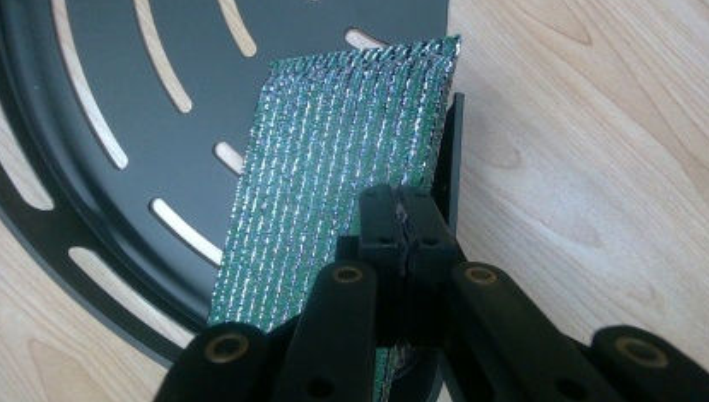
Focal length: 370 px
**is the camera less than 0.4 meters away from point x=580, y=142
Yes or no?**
yes

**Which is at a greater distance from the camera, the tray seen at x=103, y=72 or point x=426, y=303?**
the tray seen at x=103, y=72

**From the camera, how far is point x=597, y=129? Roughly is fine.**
0.17 meters

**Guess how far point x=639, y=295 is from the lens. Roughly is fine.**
0.17 meters

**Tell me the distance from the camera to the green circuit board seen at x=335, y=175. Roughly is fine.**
0.14 meters

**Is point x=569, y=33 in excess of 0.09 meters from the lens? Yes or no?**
yes

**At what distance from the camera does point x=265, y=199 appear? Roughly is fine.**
0.16 meters

